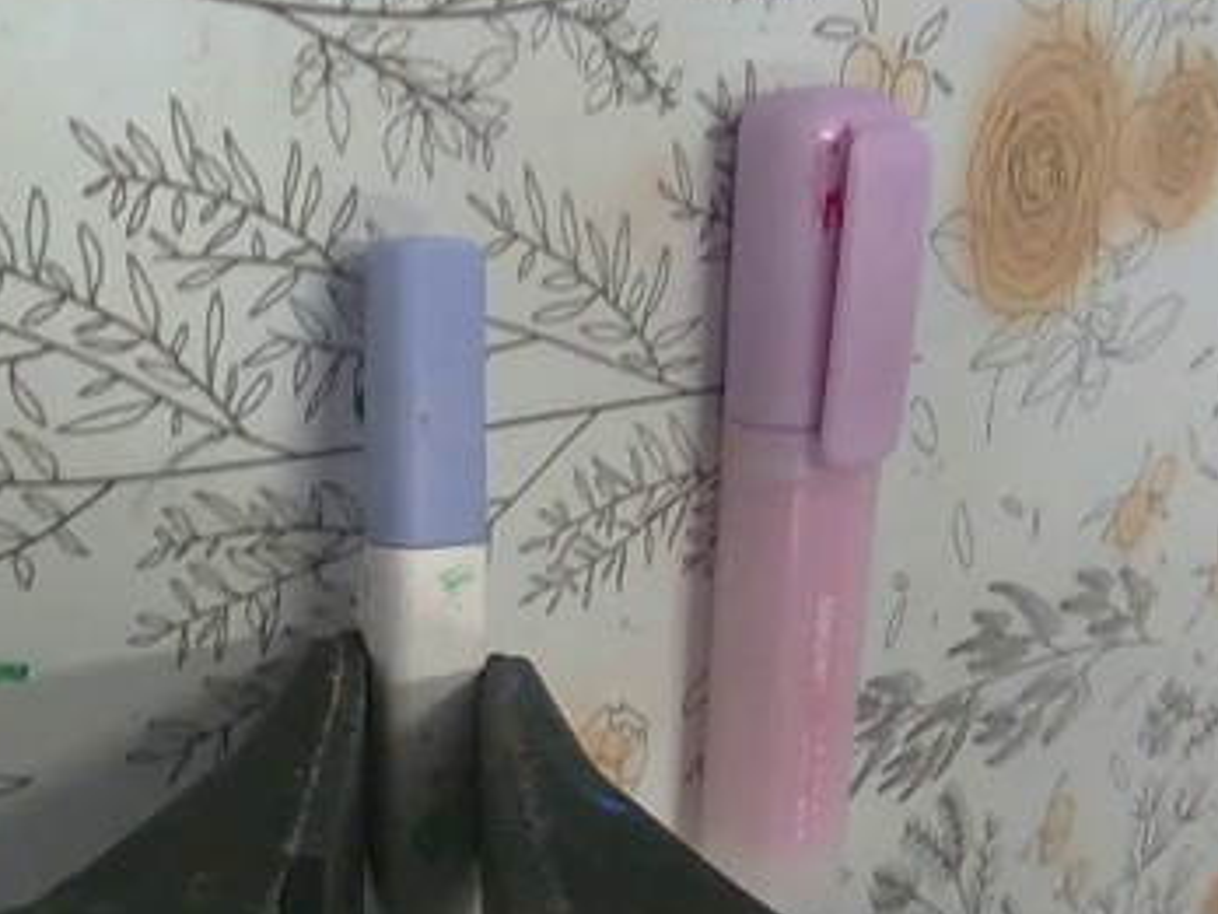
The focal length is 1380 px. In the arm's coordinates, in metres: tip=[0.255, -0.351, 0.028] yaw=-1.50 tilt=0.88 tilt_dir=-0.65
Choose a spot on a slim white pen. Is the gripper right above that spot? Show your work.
Slim white pen: pixel (428, 281)
Where the gripper would land: (379, 665)
Gap right in the picture ≈ -0.002 m
Gap up in the picture ≈ 0.043 m
Picture right, in the arm's axes = (cos(yaw), sin(yaw)) = (cos(-1.50), sin(-1.50)) = (0.071, -0.997)
Picture up, in the arm's axes = (-sin(yaw), cos(yaw)) = (0.997, 0.071)
Move = gap right × picture right + gap up × picture up = -0.002 × (0.071, -0.997) + 0.043 × (0.997, 0.071) = (0.043, 0.005) m
Target = tip + move = (0.255, -0.351) + (0.043, 0.005) = (0.298, -0.346) m
Distance to move = √(0.043² + 0.005²) = 0.043 m
Lined up (within 0.02 m)? 0.043 ≥ 0.02, so no
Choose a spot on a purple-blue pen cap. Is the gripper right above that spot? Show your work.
Purple-blue pen cap: pixel (831, 166)
Where the gripper would land: (379, 665)
Gap right in the picture ≈ 0.051 m
Gap up in the picture ≈ 0.055 m
Picture right, in the arm's axes = (cos(yaw), sin(yaw)) = (cos(-1.50), sin(-1.50)) = (0.071, -0.997)
Picture up, in the arm's axes = (-sin(yaw), cos(yaw)) = (0.997, 0.071)
Move = gap right × picture right + gap up × picture up = 0.051 × (0.071, -0.997) + 0.055 × (0.997, 0.071) = (0.058, -0.047) m
Target = tip + move = (0.255, -0.351) + (0.058, -0.047) = (0.313, -0.398) m
Distance to move = √(0.058² + (-0.047)²) = 0.075 m
Lined up (within 0.02 m)? 0.075 ≥ 0.02, so no
